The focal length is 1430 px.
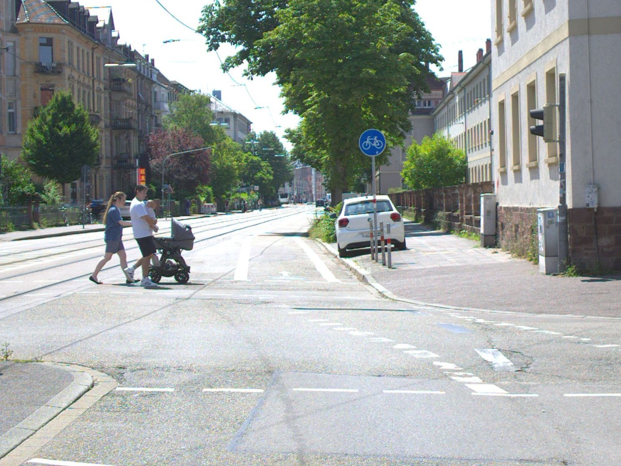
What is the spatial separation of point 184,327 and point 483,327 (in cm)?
353

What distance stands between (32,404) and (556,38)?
57.7 ft

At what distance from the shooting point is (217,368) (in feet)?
41.3

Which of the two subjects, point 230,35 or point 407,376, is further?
point 230,35

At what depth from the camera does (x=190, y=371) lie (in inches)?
479

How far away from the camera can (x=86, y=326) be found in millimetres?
16702

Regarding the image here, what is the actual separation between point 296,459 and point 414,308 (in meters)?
11.7

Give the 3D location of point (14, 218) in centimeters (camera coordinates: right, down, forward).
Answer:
(-1395, -67, 6763)

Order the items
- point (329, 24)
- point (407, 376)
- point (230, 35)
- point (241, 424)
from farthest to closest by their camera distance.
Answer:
point (230, 35) > point (329, 24) > point (407, 376) > point (241, 424)

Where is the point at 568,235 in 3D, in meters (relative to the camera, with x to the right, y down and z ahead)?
(4.29, 0.05, 23.69)

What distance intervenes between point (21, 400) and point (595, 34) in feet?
48.6

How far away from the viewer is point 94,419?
32.8 ft

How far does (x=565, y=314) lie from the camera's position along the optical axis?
19096 millimetres

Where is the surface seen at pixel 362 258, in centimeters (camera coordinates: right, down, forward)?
(121, 60, 3366)

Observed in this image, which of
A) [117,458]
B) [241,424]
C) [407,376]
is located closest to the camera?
[117,458]

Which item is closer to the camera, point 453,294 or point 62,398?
point 62,398

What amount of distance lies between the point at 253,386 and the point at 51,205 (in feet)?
216

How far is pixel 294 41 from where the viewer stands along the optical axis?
194 ft

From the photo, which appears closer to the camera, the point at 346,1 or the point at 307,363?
the point at 307,363

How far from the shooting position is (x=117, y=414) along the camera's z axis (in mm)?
10056

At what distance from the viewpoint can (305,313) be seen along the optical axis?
1894 centimetres

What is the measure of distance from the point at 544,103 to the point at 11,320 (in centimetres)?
1405

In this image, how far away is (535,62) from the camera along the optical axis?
29102mm
